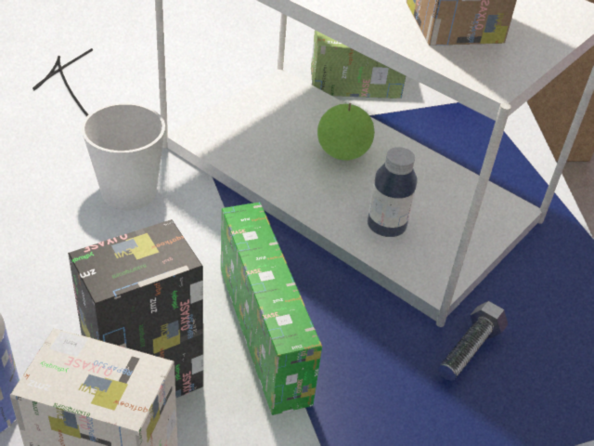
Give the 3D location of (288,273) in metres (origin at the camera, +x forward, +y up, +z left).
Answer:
(0.770, -0.047, 0.008)

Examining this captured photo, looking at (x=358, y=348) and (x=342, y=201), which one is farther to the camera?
(x=342, y=201)

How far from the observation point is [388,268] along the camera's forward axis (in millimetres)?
886

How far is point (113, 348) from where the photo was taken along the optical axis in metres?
0.581

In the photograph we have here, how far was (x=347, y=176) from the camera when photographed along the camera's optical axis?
0.992 meters

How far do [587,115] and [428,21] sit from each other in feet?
5.390

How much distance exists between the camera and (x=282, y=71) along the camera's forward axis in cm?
114.5

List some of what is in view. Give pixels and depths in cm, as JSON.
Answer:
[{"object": "cup", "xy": [125, 169], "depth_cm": 89.4}, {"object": "bolt", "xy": [473, 338], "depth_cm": 81.7}]

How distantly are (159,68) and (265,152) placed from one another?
6.41 inches

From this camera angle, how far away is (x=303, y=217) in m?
0.933

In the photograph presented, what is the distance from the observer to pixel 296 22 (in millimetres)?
1279

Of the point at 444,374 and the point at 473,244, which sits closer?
the point at 444,374

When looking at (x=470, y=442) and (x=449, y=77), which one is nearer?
(x=449, y=77)

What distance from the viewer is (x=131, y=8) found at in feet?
4.175

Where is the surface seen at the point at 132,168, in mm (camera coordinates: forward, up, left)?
(896, 59, 178)

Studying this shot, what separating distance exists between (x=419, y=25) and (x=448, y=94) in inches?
3.29

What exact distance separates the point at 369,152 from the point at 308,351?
1.252 feet

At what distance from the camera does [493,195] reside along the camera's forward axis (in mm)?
986
